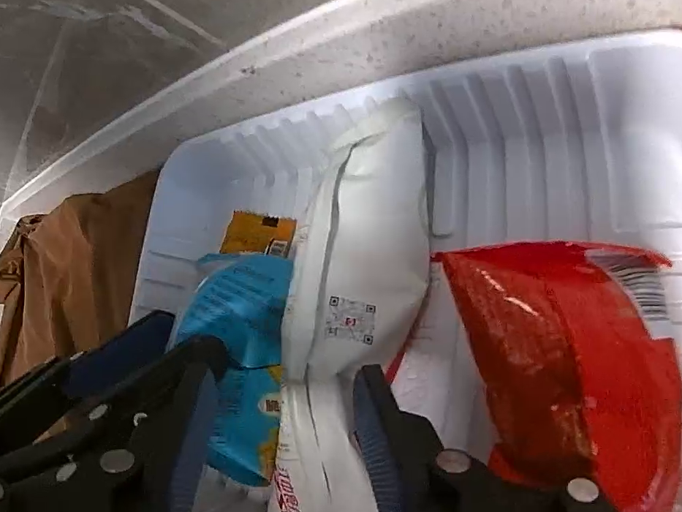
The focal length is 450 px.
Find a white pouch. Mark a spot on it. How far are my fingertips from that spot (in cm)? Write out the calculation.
Where the fingertips would meet: at (285, 384), depth ≈ 12.9 cm
White pouch: at (362, 239), depth ≈ 14.8 cm
Forward = object depth - fingertip depth = 14.8 - 12.9 = 1.9 cm
Right of the fingertips ≈ 2.6 cm
Down from the fingertips ≈ -4.4 cm
Distance = sqrt(forward^2 + right^2 + down^2) = sqrt(1.9^2 + 2.6^2 + (-4.4)^2) = 5.5 cm
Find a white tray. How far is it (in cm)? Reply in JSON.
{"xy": [631, 140], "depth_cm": 11.4}
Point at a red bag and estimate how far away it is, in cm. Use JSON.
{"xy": [566, 325], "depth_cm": 8.8}
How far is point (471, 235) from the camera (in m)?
0.153
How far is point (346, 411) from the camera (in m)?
0.136
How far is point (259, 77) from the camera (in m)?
0.182
